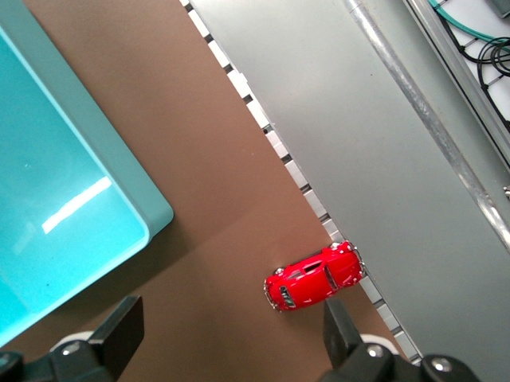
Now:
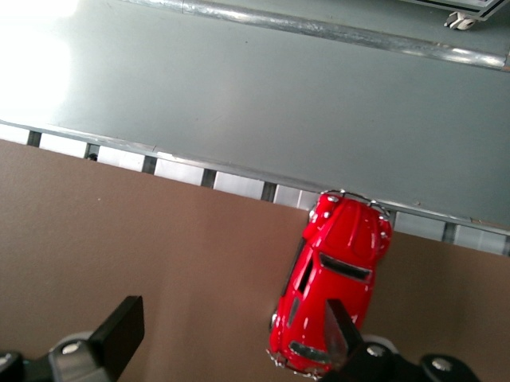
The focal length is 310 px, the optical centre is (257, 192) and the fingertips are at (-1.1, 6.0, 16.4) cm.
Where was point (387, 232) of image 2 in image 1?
[357, 280]
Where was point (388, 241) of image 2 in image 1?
[353, 283]
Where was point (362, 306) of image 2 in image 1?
[319, 298]
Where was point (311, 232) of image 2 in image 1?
[327, 252]
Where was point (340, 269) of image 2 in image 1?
[328, 277]
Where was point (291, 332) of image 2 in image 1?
[285, 282]
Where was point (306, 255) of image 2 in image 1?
[318, 258]
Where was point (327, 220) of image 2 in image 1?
[339, 254]
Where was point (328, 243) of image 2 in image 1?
[332, 263]
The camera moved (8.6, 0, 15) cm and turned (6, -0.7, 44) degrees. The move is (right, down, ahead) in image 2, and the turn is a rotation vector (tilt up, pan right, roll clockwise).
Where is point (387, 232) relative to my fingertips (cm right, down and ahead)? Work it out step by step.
In image 1: (357, 280)
Lens distortion: small
Corrected for the turn = (357, 280) rotated by (-6, 0.7, -44) degrees = (409, 214)
Shift in x = 409 − 387 = 22 px
Pixels from centre = 409 − 257 = 152 px
Depth = (focal length × move right − pixels from centre × move ahead) ÷ shift = (310 × 8.6 − 152 × 15) ÷ 22 = (2666 − 2280) ÷ 22 = 386 ÷ 22 = 17.5 cm
Right of the camera = (x − centre x) × depth ÷ focal length = (387 − 257) × 17.5 ÷ 310 = 7.3 cm
Down from the camera = (y − centre y) × depth ÷ focal length = (232 − 192) × 17.5 ÷ 310 = 2.3 cm
Offset = (right, down, depth) − fingertips = (7.3, 2.3, 17.5) − (-1.1, 6.0, 16.4) = (8.4, -3.7, 1.1) cm
Between the fingers? no
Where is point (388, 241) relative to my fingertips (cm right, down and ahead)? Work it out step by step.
In image 1: (353, 283)
Lens distortion: small
Corrected for the turn = (353, 283) rotated by (-6, 0.7, -44) degrees = (408, 219)
Shift in y = 219 − 241 = -22 px
Pixels from centre = 219 − 192 = 27 px
Depth = (focal length × move down − pixels from centre × move ahead) ÷ shift = (310 × 0 − 27 × 15) ÷ (-22) = (0 − 405) ÷ (-22) = -405 ÷ (-22) = 18.4 cm
Right of the camera = (x − centre x) × depth ÷ focal length = (388 − 257) × 18.4 ÷ 310 = 7.8 cm
Down from the camera = (y − centre y) × depth ÷ focal length = (241 − 192) × 18.4 ÷ 310 = 2.9 cm
Offset = (right, down, depth) − fingertips = (7.8, 2.9, 18.4) − (-1.1, 6.0, 16.4) = (8.9, -3.1, 2.0) cm
Between the fingers? no
